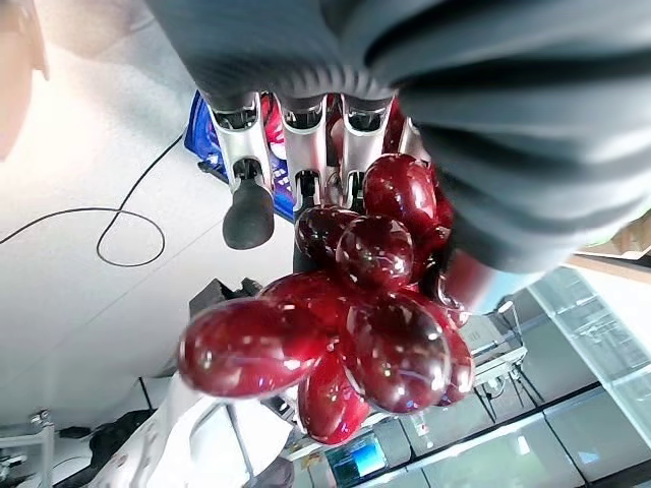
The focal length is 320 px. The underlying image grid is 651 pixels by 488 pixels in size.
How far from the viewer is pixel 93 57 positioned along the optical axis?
25.27 inches

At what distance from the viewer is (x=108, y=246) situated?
1.07 metres

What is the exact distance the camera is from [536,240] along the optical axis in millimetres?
61

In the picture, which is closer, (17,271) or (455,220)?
(455,220)

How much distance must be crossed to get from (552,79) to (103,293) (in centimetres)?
153.2

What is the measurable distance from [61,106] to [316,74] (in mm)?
914

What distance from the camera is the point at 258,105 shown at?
10.6 centimetres

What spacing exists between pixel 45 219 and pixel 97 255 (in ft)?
0.67

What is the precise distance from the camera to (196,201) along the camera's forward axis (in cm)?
103.6

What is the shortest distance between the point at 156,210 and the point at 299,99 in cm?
107.4

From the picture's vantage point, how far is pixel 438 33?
0.04 metres

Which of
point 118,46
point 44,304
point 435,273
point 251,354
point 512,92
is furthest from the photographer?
point 44,304

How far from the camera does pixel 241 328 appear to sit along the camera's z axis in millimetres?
68

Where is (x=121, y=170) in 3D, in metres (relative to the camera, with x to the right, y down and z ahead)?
(-0.567, -0.256, 0.867)

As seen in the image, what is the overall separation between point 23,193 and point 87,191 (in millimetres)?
142

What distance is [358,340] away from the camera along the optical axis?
0.251ft

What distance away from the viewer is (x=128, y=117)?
2.505ft

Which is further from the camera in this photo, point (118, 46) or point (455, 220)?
point (118, 46)

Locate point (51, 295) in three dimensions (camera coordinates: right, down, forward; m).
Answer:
(-1.023, 0.111, 1.172)

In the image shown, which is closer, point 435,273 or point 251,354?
point 251,354

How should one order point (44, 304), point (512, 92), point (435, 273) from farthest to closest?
point (44, 304) → point (435, 273) → point (512, 92)

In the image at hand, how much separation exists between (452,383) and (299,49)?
0.09 meters

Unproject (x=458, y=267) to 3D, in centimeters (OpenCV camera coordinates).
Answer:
(3.3, 0.1, 8.3)
